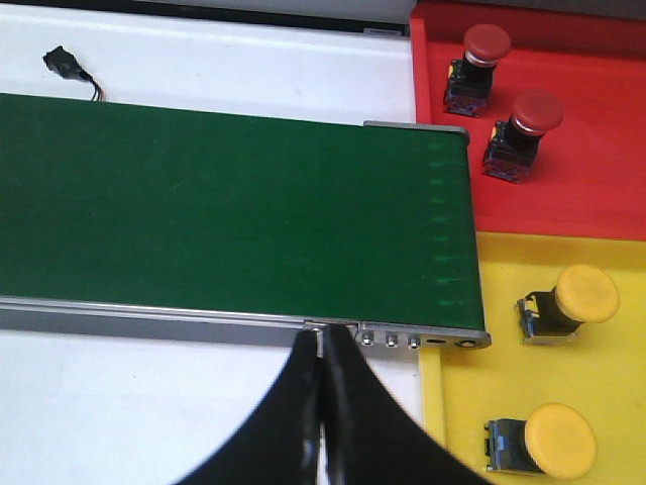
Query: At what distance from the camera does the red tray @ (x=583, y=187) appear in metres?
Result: 0.434 m.
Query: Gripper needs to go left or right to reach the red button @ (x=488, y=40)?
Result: Right.
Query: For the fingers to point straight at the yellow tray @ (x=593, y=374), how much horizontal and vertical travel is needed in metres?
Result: Right by 0.191 m, down by 0.151 m.
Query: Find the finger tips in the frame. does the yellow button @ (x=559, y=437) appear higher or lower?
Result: Lower.
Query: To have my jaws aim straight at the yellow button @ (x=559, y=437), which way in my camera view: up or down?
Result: Down.
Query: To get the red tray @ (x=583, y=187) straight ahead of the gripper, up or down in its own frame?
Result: Down.
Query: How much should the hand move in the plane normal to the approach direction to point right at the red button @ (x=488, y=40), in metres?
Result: Right by 0.130 m, up by 0.072 m.
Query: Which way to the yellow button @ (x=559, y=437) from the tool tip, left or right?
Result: Right.
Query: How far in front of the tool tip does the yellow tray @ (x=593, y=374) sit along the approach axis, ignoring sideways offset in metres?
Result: 0.203 m.
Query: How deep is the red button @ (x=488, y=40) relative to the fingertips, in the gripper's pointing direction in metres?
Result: 0.333 m.
